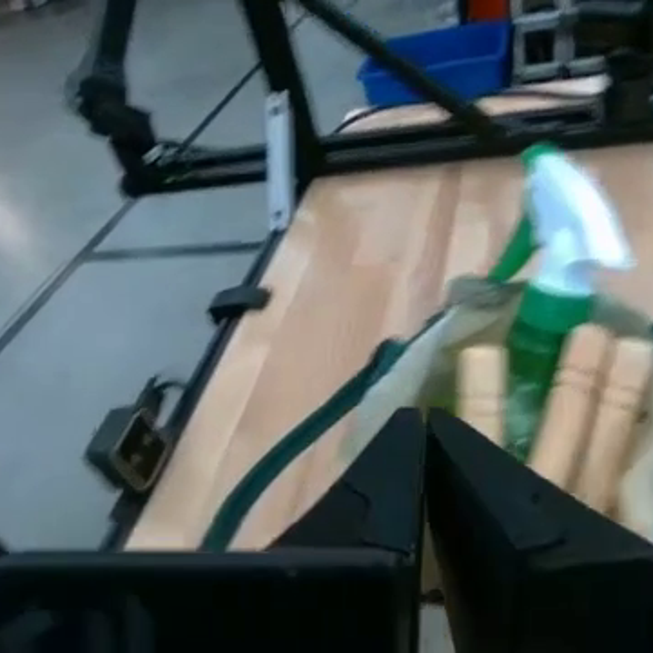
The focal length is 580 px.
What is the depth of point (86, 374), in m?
2.075
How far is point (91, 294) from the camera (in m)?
2.476
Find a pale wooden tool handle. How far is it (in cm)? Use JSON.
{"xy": [479, 360], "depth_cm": 23.7}
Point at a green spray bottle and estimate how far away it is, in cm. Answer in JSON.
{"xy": [568, 227], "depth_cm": 24.7}
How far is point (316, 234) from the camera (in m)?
0.635
